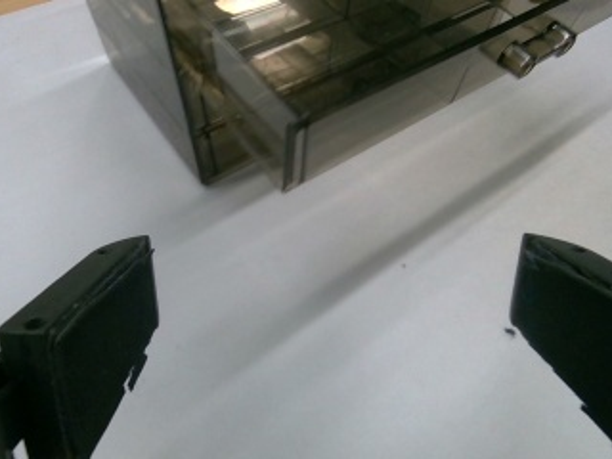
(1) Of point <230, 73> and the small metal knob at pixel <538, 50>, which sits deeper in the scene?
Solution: The small metal knob at pixel <538, 50>
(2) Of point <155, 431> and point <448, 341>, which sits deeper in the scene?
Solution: Point <448, 341>
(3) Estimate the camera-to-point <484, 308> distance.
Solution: 18.9 centimetres
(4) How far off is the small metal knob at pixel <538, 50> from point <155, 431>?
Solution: 20.5 centimetres
